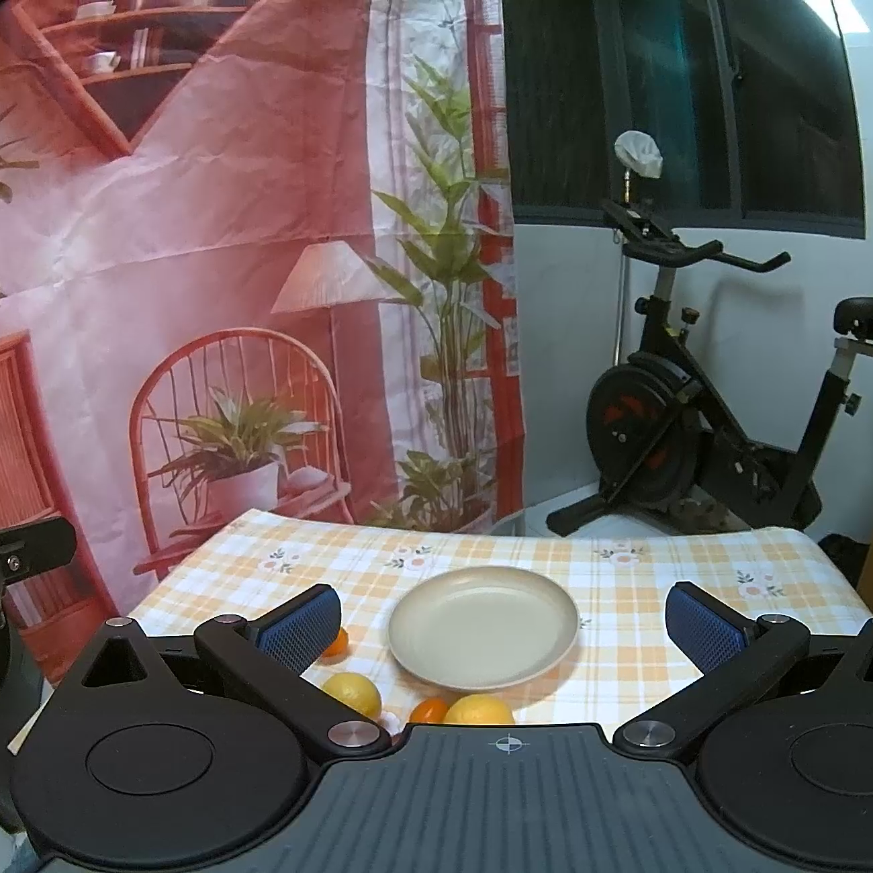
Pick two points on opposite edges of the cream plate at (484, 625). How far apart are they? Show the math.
Actual size ≈ 19.7 cm
Opposite edges: (388, 648), (578, 608)
Size in pixels = √((578 − 388)² + (648 − 608)²) = 194 px
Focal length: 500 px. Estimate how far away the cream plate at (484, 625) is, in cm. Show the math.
Distance from the camera = focal length × actual size / size in pixels = 500 × 19.7 / 194 = 50.8 cm
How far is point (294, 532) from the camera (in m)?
0.721
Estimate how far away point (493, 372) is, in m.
1.173
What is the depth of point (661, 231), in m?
1.318
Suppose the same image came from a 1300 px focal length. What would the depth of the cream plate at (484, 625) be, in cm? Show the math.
Distance from the camera = focal length × actual size / size in pixels = 1300 × 19.7 / 194 = 132.0 cm
